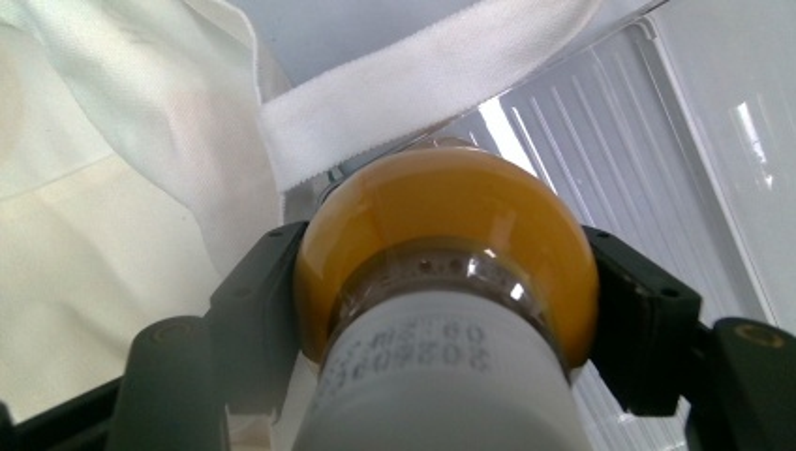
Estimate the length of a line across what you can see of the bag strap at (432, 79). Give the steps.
Actual span ~ 2.3 cm
Edges: (413, 36), (449, 116)
Span in pixels = sqrt((449 - 413)**2 + (116 - 36)**2) = 88 px
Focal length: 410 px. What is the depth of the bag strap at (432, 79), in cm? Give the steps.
Distance = focal length * actual span / span in pixels = 410 * 2.3 / 88 = 10.7 cm
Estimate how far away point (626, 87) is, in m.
0.19
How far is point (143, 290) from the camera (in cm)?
22.2
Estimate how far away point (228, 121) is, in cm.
14.0
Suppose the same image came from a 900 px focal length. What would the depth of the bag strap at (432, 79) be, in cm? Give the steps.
Distance = focal length * actual span / span in pixels = 900 * 2.3 / 88 = 23.5 cm
